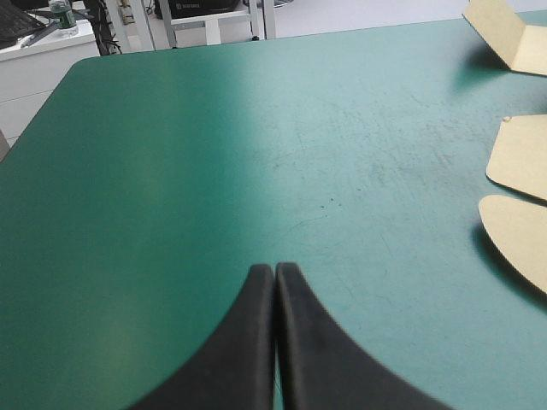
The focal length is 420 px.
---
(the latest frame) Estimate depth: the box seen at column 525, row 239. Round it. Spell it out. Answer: Thirty-four centimetres
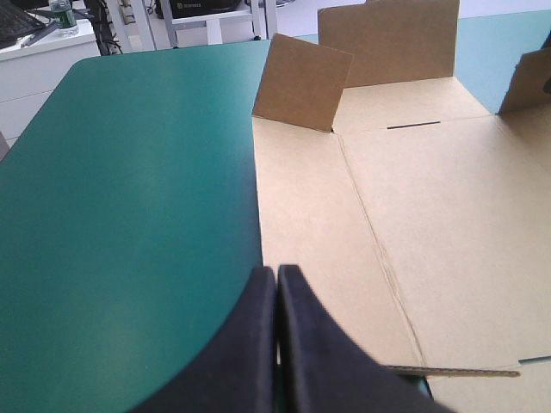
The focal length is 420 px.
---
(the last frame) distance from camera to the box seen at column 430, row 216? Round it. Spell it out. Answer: Thirty-seven centimetres
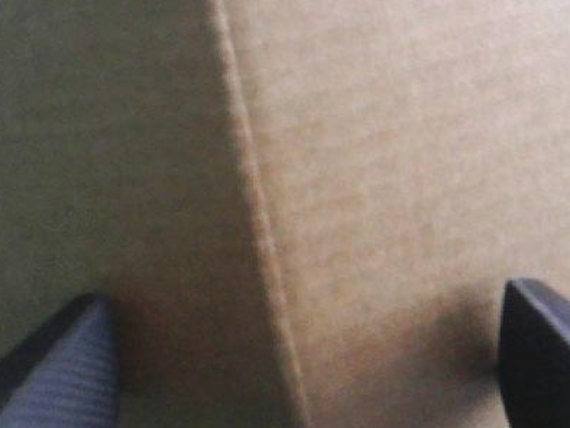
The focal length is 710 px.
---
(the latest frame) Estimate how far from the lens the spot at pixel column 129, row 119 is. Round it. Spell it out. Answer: Eleven centimetres
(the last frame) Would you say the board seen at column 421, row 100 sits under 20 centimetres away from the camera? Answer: Yes
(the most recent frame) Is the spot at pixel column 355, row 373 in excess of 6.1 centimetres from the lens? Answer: Yes
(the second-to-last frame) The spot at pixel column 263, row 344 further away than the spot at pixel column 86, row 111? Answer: No
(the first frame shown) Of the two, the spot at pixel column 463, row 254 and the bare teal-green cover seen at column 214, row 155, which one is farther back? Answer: The bare teal-green cover seen at column 214, row 155
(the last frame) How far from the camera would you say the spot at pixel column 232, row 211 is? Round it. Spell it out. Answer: Ten centimetres
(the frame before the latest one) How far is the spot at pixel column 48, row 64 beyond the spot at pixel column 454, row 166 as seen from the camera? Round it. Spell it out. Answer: One hundred three centimetres
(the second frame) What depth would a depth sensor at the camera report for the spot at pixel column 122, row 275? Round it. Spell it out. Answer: Thirty-five centimetres
